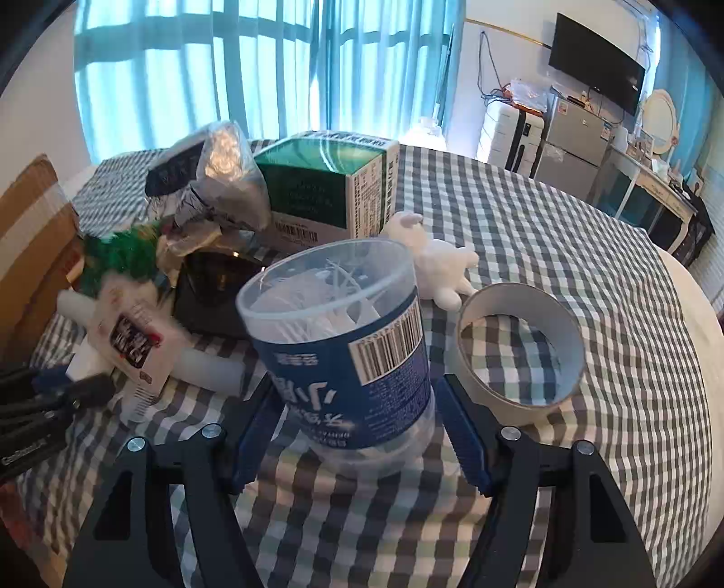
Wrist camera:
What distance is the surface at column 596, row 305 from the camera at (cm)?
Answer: I'd say 17.1cm.
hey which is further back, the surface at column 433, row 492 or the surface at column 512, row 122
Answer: The surface at column 512, row 122, by depth.
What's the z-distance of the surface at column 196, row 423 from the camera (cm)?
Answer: Somewhere near 11.9cm.
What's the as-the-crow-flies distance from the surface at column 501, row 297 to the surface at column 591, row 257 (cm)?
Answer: Approximately 17.2cm.
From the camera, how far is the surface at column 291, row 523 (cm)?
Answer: 9.3cm or so.
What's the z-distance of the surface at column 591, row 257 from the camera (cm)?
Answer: About 21.3cm from the camera.
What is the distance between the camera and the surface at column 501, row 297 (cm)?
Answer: Looks like 15.4cm.
